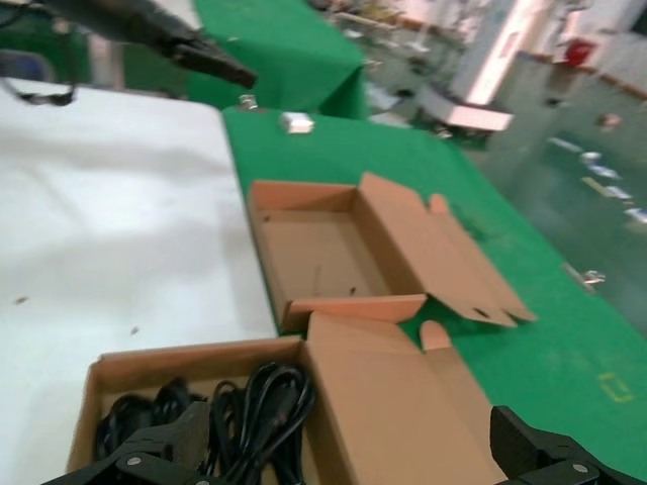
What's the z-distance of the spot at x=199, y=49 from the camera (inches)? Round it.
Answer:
18 in
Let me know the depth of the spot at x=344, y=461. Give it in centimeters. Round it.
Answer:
32 cm
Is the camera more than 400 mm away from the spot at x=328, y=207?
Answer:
yep
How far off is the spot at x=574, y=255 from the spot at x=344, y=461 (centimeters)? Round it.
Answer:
264 cm
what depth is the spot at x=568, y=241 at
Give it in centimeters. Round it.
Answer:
256 cm
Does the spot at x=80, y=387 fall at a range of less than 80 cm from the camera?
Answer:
yep
